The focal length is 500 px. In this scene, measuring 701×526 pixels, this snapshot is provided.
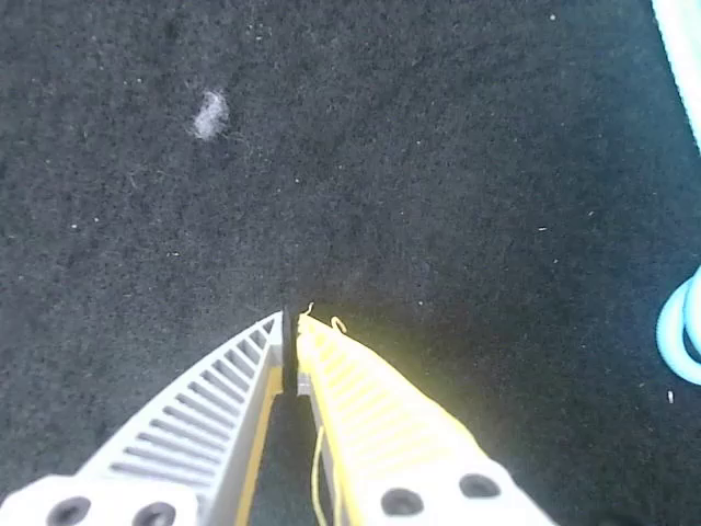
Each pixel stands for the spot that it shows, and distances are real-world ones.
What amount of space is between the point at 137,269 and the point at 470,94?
0.107 metres

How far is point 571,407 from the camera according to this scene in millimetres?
139

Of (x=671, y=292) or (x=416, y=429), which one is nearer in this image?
(x=416, y=429)

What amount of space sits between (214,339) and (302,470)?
1.69 inches

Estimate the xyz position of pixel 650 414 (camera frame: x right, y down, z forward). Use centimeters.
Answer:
(8.7, 4.4, 14.0)

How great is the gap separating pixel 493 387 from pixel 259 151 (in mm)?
93

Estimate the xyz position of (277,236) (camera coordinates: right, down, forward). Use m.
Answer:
(-0.017, -0.006, 0.140)

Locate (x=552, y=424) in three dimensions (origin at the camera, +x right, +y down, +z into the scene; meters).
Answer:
(0.059, 0.047, 0.139)

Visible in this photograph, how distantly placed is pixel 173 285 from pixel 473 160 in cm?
9.2

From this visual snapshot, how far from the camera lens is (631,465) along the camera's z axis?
13.9cm

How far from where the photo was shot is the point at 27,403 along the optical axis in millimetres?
135

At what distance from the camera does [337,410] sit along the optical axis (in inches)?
3.67

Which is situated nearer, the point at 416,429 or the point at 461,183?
the point at 416,429

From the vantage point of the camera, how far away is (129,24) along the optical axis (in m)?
0.144

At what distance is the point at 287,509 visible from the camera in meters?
0.134

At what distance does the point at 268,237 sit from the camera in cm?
14.0

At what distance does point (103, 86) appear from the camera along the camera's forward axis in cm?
14.3

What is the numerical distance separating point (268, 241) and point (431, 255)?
0.151ft

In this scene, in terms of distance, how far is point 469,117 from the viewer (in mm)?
144
